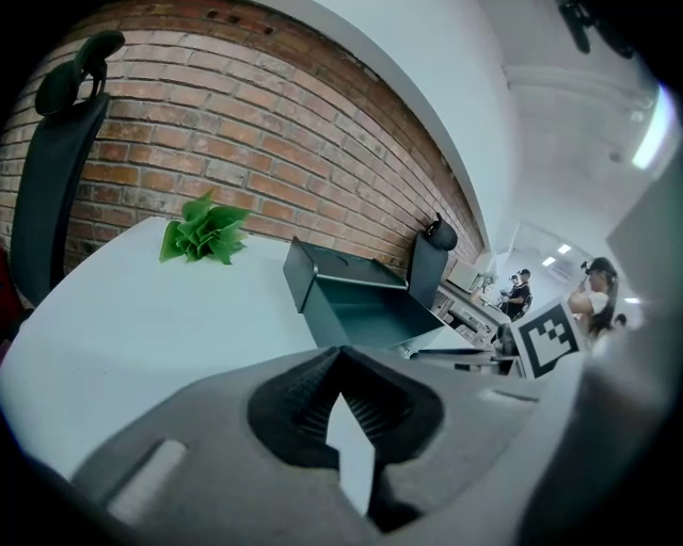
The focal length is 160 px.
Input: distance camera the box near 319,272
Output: The scene depth at the box near 319,272 is 22.8 cm.
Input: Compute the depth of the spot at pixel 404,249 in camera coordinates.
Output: The camera sees the spot at pixel 404,249 at a depth of 89.9 cm.
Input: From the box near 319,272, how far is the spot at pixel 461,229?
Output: The distance of the box near 319,272 from the spot at pixel 461,229 is about 154.1 cm.
